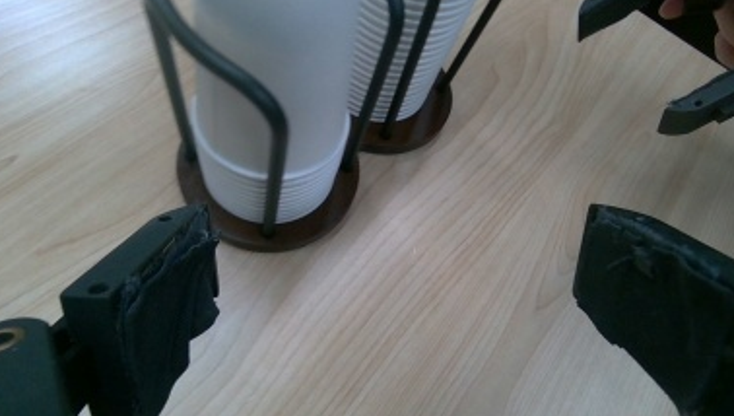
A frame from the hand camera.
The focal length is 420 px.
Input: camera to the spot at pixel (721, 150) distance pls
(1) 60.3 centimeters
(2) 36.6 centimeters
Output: 2
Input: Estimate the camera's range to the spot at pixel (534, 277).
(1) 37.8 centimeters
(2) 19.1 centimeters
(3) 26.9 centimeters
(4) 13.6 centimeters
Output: 3
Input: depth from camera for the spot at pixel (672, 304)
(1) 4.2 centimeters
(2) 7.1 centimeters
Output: 2
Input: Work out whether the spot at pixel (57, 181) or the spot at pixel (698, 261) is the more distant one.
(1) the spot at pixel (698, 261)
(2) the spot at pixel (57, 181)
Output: 2
